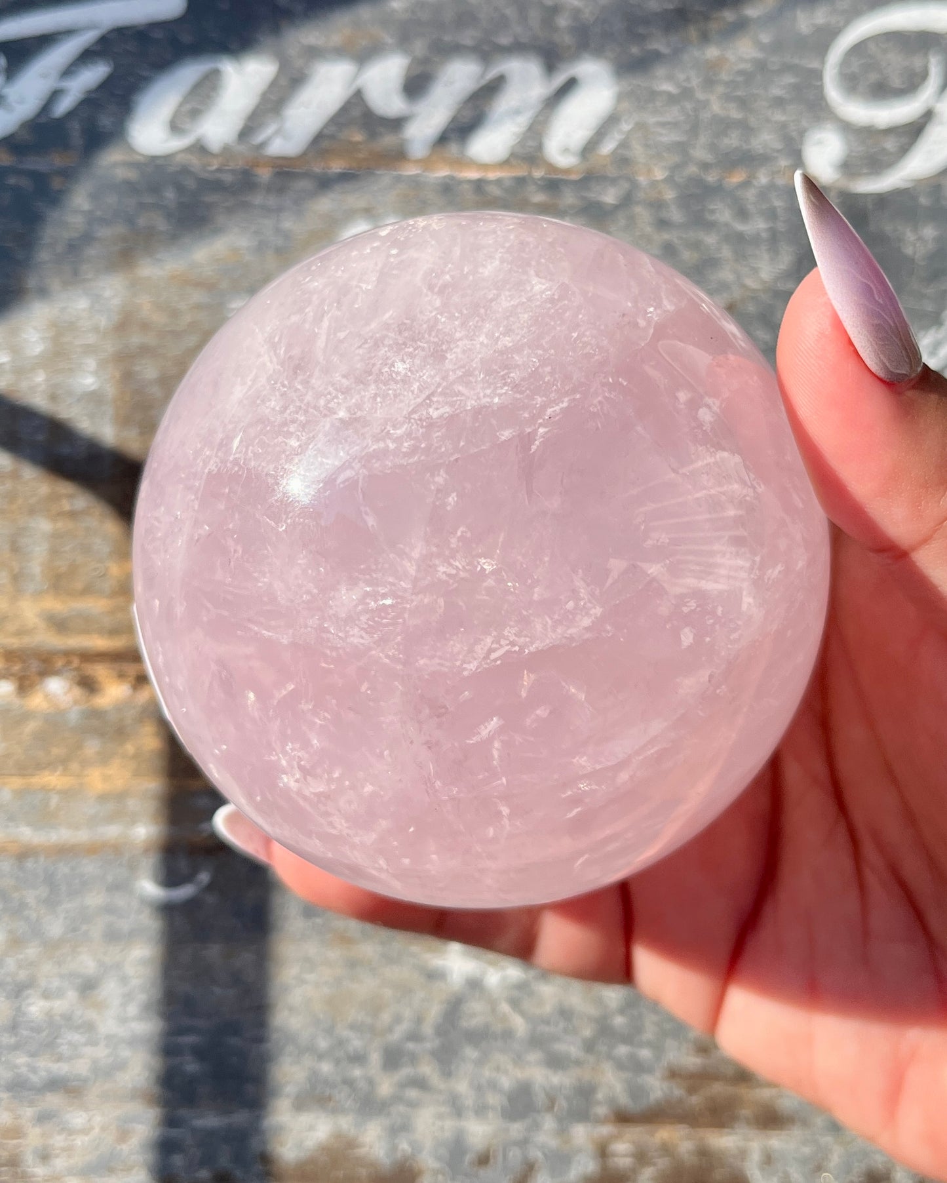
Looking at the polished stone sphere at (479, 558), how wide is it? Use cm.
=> roughly 8.4 centimetres
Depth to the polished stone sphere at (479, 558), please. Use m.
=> roughly 0.171 metres
